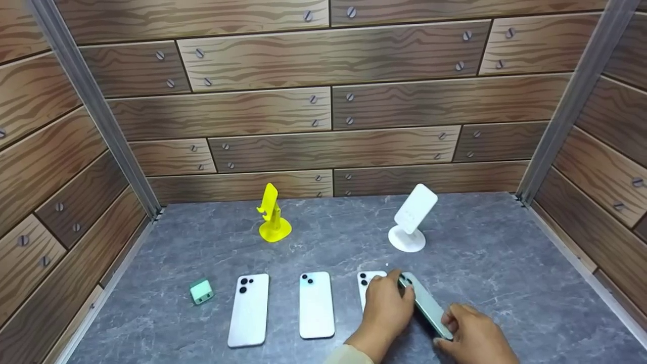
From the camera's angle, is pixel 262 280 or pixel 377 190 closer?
pixel 262 280

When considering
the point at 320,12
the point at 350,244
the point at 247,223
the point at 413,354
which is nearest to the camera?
the point at 413,354

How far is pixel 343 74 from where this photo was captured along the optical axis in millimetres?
666

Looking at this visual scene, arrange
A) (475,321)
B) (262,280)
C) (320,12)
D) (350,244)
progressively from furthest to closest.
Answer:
(350,244)
(262,280)
(320,12)
(475,321)

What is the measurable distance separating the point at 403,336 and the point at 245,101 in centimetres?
64.3

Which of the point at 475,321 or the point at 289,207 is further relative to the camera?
the point at 289,207

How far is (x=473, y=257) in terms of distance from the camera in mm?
678

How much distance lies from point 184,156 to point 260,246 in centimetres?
35.2

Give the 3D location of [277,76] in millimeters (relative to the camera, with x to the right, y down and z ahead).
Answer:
(-87, -243, 673)

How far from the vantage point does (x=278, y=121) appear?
29.18 inches

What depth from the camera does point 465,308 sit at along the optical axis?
0.493 metres

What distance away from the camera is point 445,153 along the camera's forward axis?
799 millimetres

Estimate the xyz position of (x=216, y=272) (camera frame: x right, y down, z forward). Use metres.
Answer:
(-0.241, 0.241, 0.686)

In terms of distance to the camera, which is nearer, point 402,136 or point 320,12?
point 320,12

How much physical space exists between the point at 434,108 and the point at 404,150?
139mm

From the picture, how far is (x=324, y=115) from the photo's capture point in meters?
0.731

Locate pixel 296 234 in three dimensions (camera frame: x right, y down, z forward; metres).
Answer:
(-0.046, 0.165, 0.769)

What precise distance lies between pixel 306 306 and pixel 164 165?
0.591 m

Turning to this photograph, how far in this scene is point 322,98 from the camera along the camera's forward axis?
0.701 meters

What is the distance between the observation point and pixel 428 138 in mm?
772

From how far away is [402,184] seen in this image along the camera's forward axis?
863mm

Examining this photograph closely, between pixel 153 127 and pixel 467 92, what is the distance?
839 millimetres

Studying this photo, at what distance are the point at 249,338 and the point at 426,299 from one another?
0.372 m
